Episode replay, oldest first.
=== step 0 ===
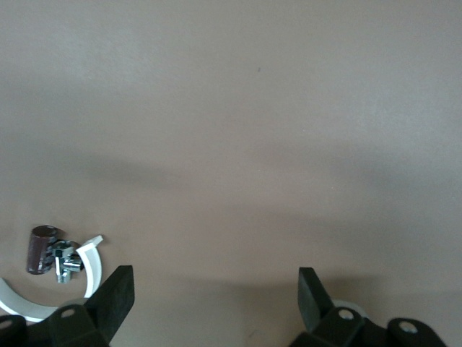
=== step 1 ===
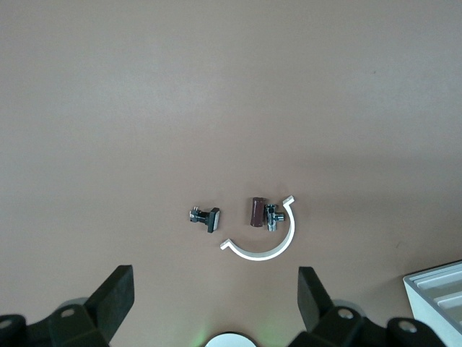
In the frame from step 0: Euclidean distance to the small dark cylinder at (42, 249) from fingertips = 32cm
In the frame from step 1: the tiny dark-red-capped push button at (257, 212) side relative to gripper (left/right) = Right
